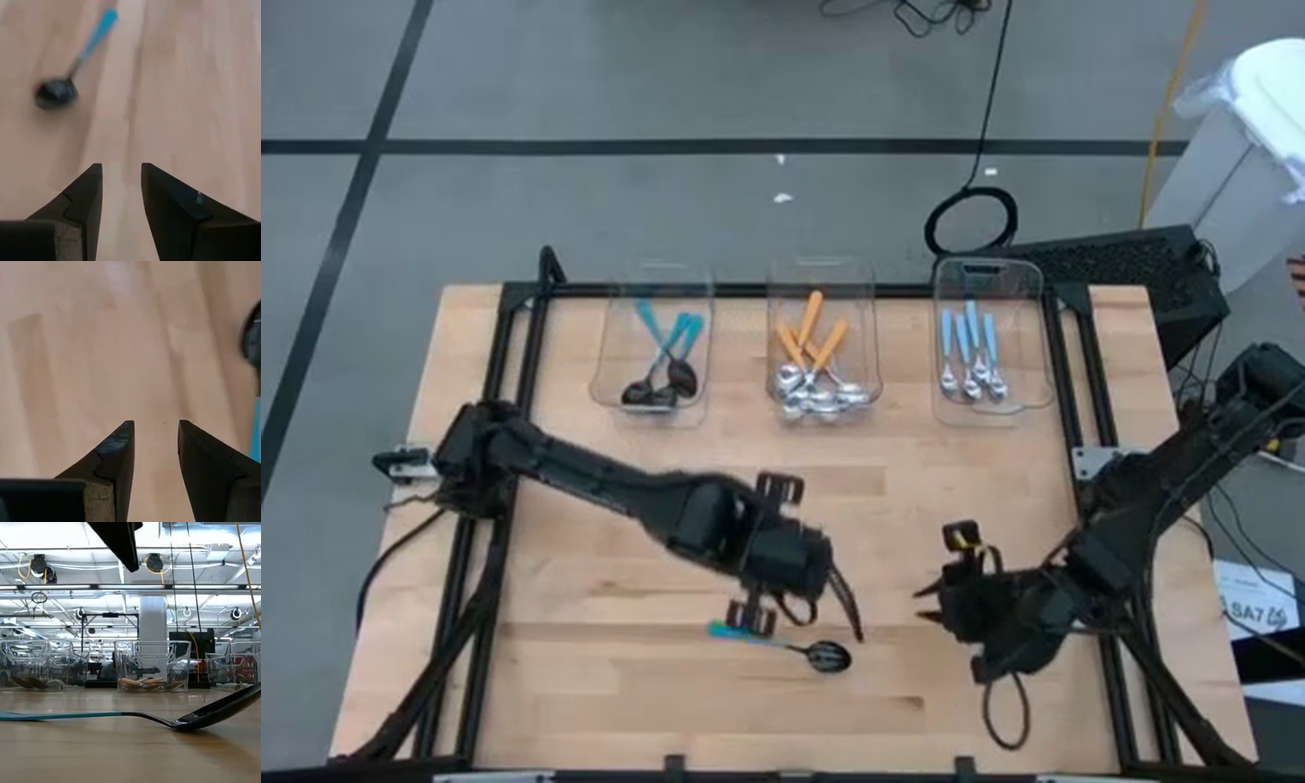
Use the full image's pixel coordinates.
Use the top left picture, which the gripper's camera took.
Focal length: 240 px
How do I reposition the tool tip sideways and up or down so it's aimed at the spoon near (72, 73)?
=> 4.1 centimeters to the left; 2.2 centimeters up
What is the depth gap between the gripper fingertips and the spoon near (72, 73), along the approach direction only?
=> Around 18.6 centimeters
